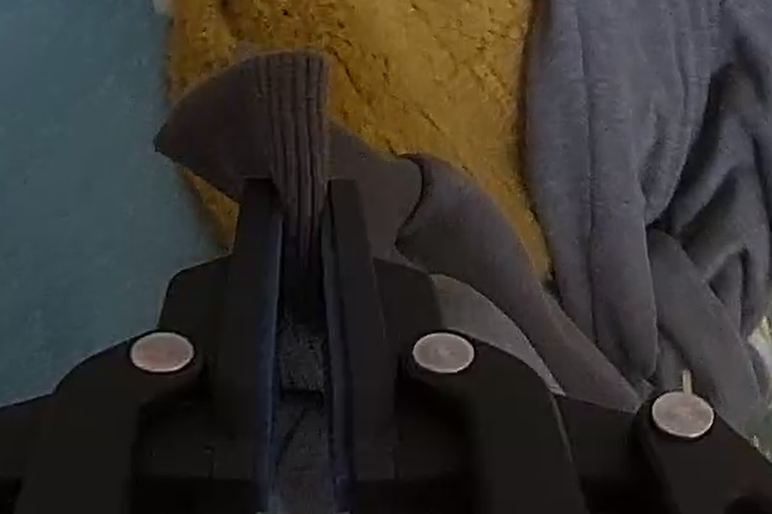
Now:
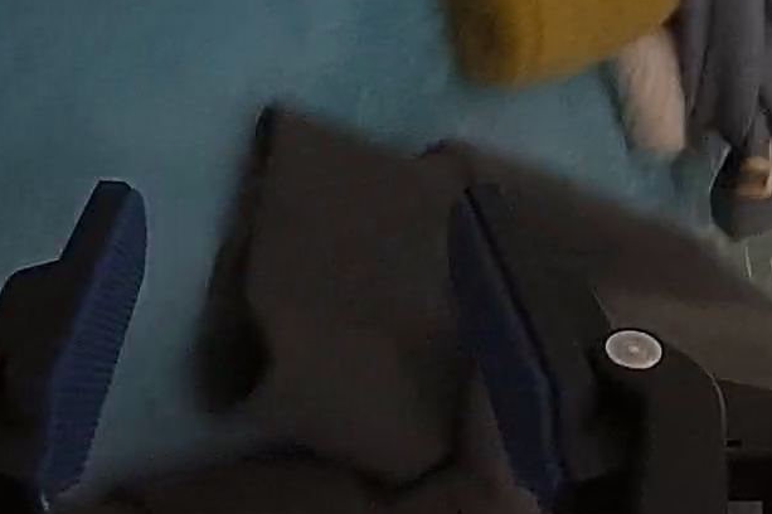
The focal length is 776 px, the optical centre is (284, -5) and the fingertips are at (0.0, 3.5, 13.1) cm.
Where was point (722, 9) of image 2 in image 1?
[599, 267]
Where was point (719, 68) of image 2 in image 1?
[611, 318]
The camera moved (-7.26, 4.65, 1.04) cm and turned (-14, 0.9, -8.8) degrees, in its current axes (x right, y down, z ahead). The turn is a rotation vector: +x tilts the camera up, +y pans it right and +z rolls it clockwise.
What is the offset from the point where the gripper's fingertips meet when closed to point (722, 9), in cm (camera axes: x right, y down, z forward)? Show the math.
Same point in image 1: (599, 267)
Lens distortion: too large to triangulate
Depth ≈ 28.0 cm
Right of the camera ≈ 17.8 cm
Down from the camera ≈ 0.6 cm
Offset = (right, down, depth) - fingertips = (17.8, 0.6, 28.0) - (0.0, 3.5, 13.1) = (17.8, -2.9, 14.9) cm
Between the fingers? no
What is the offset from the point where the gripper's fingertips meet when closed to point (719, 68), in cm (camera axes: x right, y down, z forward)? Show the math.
Same point in image 1: (611, 318)
Lens distortion: too large to triangulate
Depth ≈ 28.6 cm
Right of the camera ≈ 18.1 cm
Down from the camera ≈ 3.1 cm
Offset = (right, down, depth) - fingertips = (18.1, 3.1, 28.6) - (0.0, 3.5, 13.1) = (18.1, -0.4, 15.5) cm
Between the fingers? no
